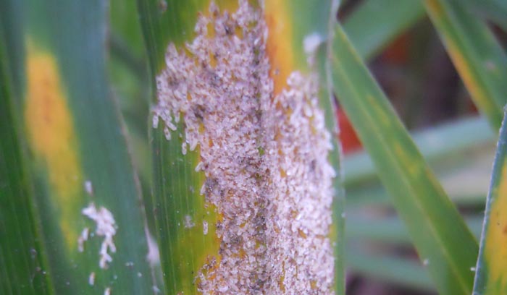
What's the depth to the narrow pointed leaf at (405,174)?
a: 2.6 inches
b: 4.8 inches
a
